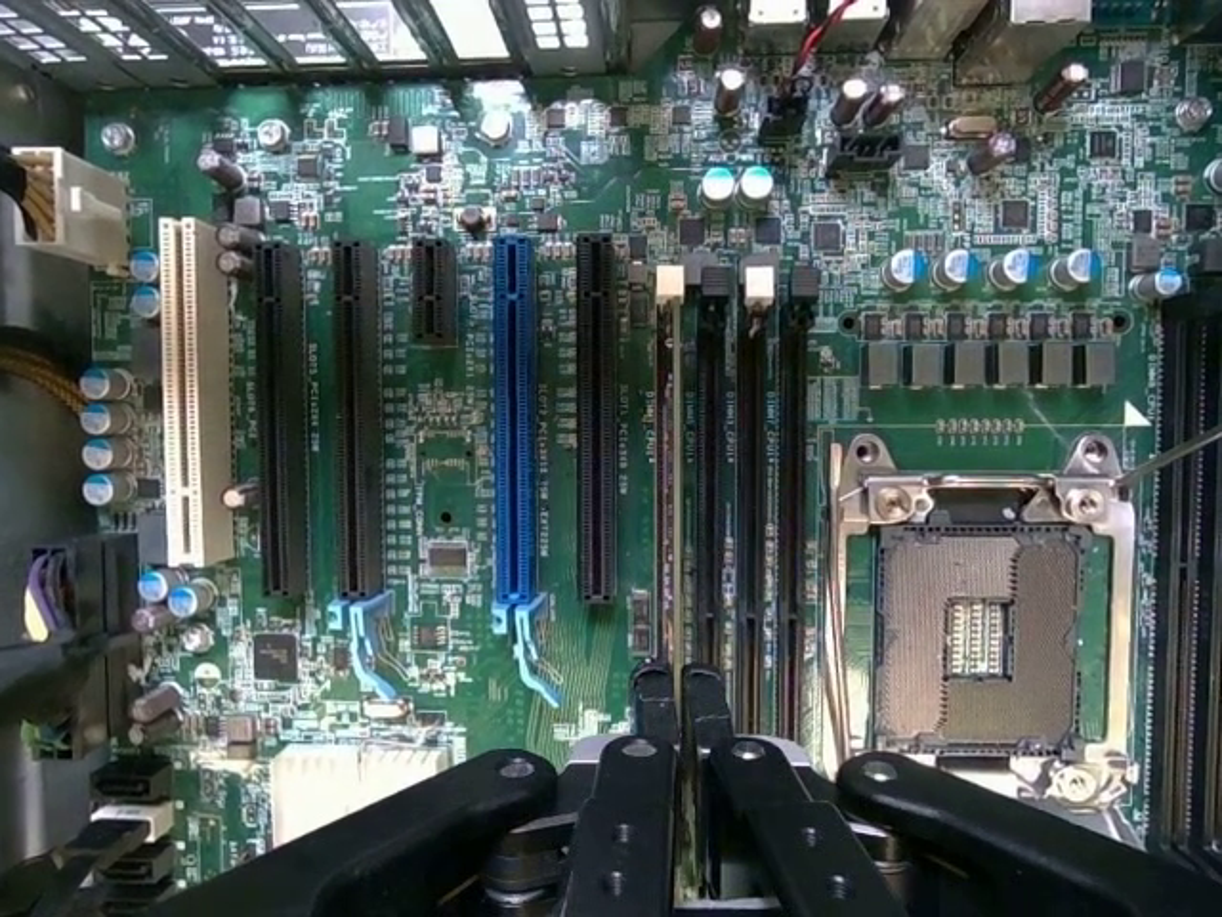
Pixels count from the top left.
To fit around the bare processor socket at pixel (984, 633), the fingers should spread 0.048 meters.
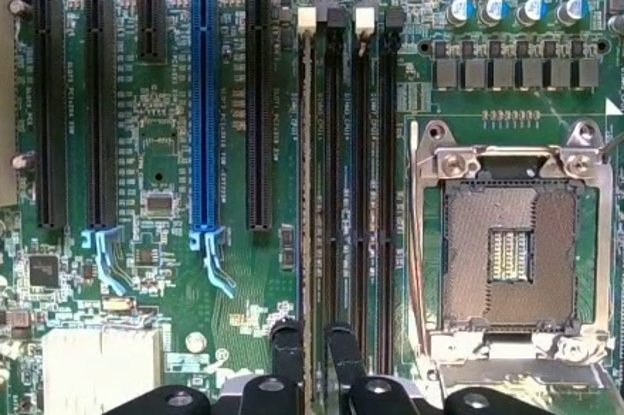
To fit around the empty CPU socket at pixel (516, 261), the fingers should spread 0.048 meters.
